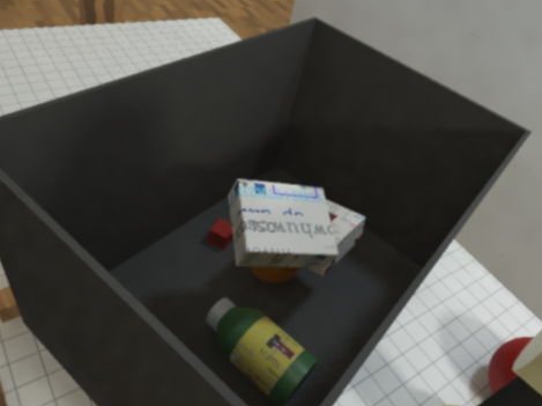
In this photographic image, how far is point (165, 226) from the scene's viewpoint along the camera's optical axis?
50.4 centimetres

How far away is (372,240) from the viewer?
22.83 inches

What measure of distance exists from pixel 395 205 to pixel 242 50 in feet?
0.865

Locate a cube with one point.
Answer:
(5, 304)

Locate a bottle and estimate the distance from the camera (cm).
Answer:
(261, 349), 38.4 cm

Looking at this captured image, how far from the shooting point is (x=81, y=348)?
12.22 inches

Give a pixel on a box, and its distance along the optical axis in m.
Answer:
[281,226], 0.366 m

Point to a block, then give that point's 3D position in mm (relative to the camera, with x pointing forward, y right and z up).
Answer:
(221, 234), at (505, -57, -36)

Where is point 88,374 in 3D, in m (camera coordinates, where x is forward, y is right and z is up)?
(0.336, -0.139, -0.131)

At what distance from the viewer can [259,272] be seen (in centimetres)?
46.6

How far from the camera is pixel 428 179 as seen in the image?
501 mm

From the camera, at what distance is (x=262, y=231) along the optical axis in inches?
14.03

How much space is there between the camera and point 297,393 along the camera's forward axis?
413 mm

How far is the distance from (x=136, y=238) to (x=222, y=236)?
0.093 meters

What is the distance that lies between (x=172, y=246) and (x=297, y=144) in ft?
0.724

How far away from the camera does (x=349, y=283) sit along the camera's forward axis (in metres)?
0.520

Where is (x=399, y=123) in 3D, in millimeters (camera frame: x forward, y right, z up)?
(493, 143, 89)

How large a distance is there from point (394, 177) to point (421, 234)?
79mm
